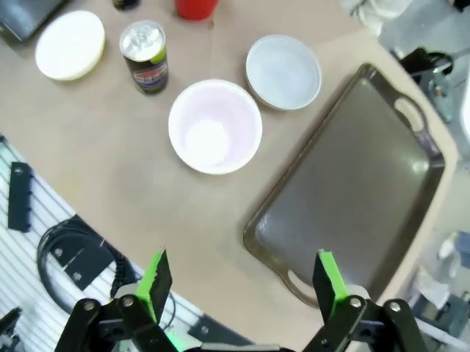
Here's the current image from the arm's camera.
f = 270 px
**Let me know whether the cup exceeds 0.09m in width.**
yes

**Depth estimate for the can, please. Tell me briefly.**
0.250m.

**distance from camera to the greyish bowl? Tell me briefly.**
0.398m.

